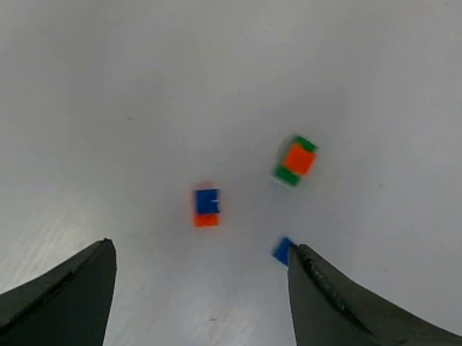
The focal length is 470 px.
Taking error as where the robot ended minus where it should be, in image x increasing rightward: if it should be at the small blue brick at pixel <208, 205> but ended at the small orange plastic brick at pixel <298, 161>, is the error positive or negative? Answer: positive
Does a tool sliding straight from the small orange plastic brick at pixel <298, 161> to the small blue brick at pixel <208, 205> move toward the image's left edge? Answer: yes
